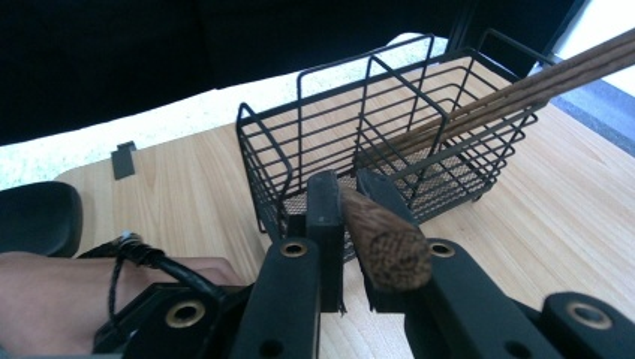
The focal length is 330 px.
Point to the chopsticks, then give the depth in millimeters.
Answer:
[526, 84], 219 millimeters

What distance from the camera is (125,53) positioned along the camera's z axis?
95.4cm

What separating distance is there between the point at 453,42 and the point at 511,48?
241 millimetres

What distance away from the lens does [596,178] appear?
1.129ft

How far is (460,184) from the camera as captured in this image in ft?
1.066

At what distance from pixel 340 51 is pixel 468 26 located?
531 millimetres

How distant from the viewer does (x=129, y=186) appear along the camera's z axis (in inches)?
13.38

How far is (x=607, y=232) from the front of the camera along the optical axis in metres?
0.301

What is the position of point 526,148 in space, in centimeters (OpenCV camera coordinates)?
(24.4, -3.6, 37.4)

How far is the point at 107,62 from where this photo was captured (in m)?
0.948

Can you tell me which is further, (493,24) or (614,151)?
(493,24)

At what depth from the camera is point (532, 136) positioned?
0.388m

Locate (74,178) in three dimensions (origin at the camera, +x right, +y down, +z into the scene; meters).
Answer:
(-0.260, -0.001, 0.346)

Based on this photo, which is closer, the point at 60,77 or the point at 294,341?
the point at 294,341

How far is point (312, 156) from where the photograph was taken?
0.363 metres

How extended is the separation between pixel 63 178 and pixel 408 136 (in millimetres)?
357

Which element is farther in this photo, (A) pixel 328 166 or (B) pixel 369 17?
(B) pixel 369 17

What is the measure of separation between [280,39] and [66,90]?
693mm

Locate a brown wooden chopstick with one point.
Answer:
(385, 244)
